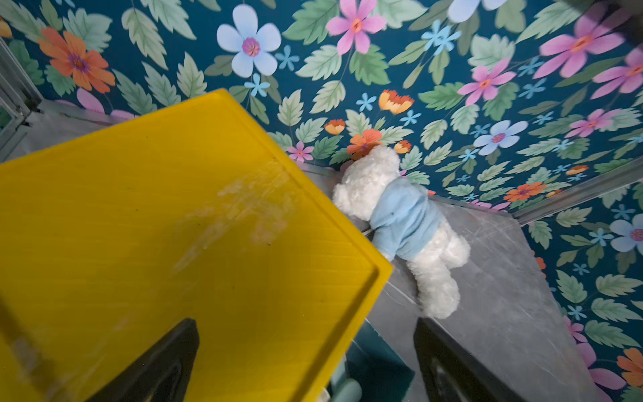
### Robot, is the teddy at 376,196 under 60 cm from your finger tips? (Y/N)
Y

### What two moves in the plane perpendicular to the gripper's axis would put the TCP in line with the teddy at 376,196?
11.6 cm to the right; 8.3 cm down

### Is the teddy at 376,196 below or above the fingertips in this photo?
above

